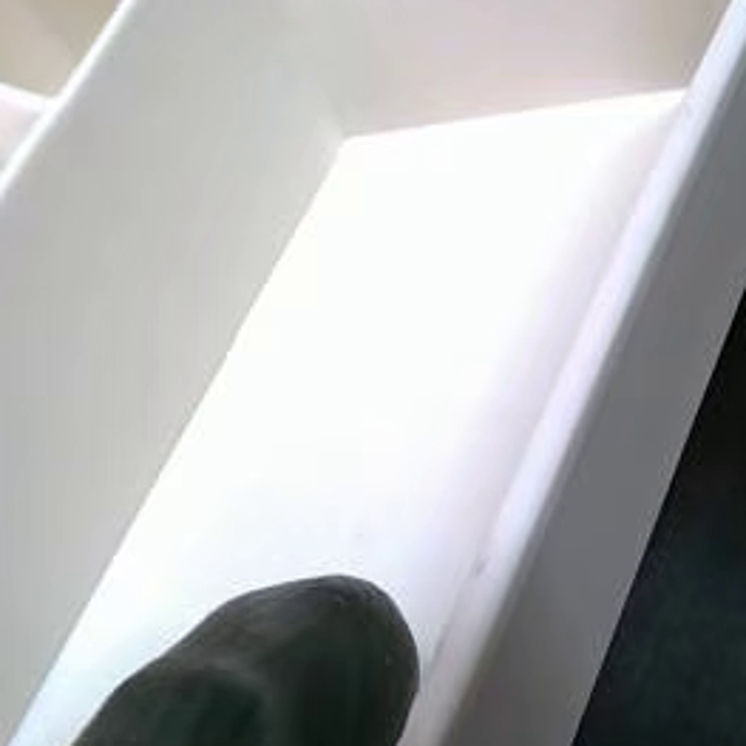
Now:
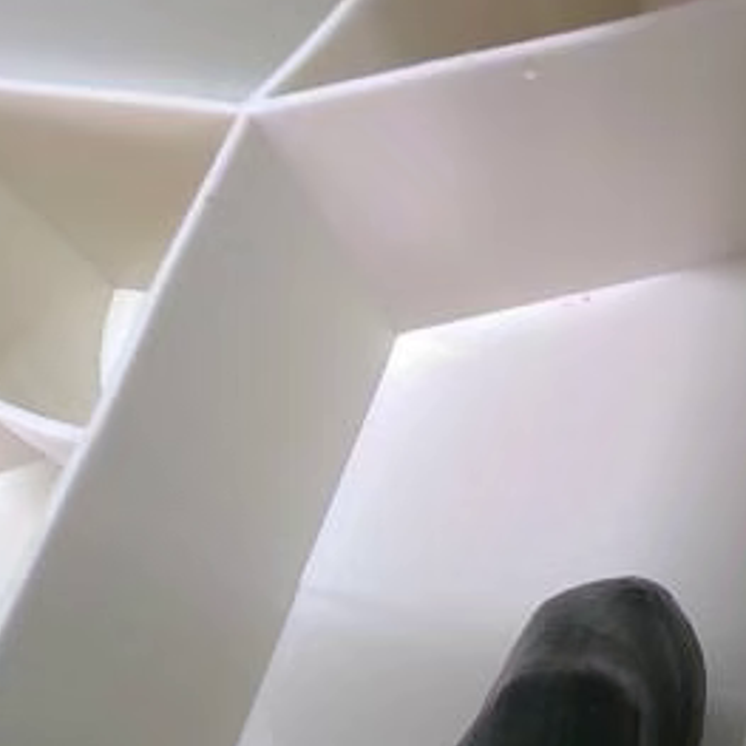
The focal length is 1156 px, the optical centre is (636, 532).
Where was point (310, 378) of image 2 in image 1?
[254, 182]
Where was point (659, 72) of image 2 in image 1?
out of view
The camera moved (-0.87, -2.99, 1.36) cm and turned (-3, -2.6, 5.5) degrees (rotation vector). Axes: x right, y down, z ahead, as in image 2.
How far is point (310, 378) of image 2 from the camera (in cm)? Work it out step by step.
Same point in image 1: (254, 182)
Lens distortion: small
Without the rotation = (254, 182) rotated by (3, 2.6, -5.5) degrees = (271, 157)
Shift in y = 157 - 378 = -221 px
Pixels from centre = 157 - 532 = -375 px
Depth = (focal length × move down - pixels from centre × move ahead) / shift = (1156 × (-2.99) - (-375) × 1.36) / (-221) = (-3456.44 - (-510)) / (-221) = -2946.44 / (-221) = 13.3 cm
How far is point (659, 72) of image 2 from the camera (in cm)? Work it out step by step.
Same point in image 1: out of view, so can't triangulate
Depth ≈ 11.2 cm
